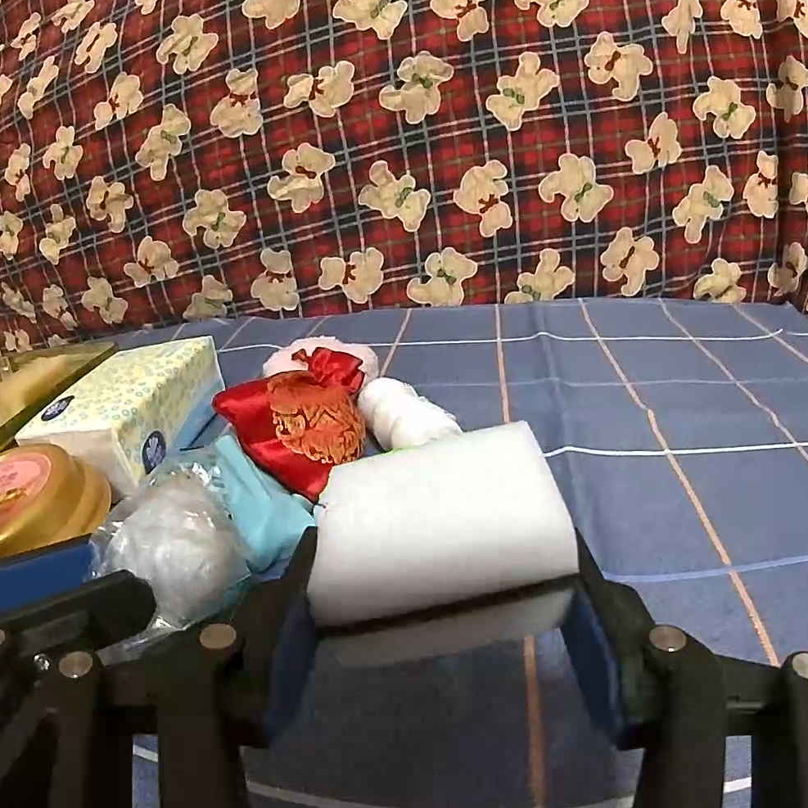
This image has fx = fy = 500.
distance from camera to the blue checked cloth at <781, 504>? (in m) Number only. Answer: 0.205
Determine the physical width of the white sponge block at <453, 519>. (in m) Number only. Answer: 0.054
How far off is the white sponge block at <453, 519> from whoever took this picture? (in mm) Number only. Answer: 102
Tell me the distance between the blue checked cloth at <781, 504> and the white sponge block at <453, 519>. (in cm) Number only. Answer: 19.8
